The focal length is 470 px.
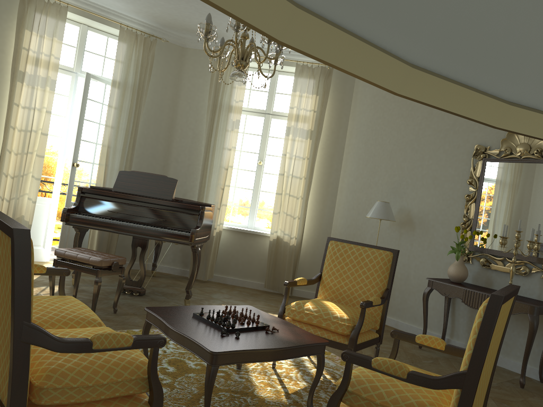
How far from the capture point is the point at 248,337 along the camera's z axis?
110 inches

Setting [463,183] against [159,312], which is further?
[463,183]

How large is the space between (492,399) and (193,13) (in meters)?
5.47

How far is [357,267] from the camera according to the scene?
398 cm

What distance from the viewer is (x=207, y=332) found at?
2775 mm

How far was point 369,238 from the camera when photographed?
21.1ft

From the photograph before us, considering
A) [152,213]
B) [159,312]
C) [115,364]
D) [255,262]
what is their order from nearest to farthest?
[115,364] → [159,312] → [152,213] → [255,262]

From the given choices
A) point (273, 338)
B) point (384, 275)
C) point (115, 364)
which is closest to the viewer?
point (115, 364)

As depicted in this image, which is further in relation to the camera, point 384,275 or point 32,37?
point 32,37

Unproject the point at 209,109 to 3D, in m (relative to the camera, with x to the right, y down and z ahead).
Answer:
(-0.93, -1.41, 7.05)

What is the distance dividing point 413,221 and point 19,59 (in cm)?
530

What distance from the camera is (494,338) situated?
6.66 feet

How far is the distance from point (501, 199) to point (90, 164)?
17.6 ft

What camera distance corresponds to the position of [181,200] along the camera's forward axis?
5521mm

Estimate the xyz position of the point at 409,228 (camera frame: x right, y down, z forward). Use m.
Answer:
(1.75, 0.32, 5.96)

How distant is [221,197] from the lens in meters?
6.90

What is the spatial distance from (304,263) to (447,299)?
226 cm

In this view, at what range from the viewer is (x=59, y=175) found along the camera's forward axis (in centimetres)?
663

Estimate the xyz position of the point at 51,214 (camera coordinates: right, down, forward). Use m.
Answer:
(-3.09, 0.15, 6.62)

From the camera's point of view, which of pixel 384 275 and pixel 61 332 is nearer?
pixel 61 332

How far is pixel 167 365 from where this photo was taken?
136 inches

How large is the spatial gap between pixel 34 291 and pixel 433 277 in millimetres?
4486

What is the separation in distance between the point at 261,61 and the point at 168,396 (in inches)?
88.5
